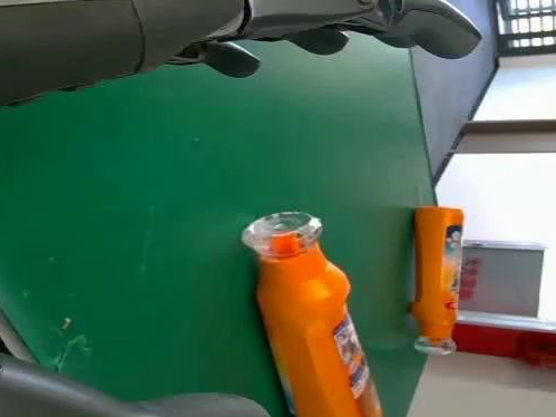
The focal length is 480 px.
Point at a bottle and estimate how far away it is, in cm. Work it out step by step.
Position in the image: (438, 221)
Edge pixels: (415, 279), (458, 281)
Span in the image = √((458 - 415)² + (281 - 279)²) = 43 px
Real span ≈ 5.8 cm
Depth = focal length · real span / span in the image = 480 · 5.8 / 43 = 64.7 cm
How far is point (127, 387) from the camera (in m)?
0.302
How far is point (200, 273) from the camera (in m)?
0.357
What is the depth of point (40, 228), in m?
0.258
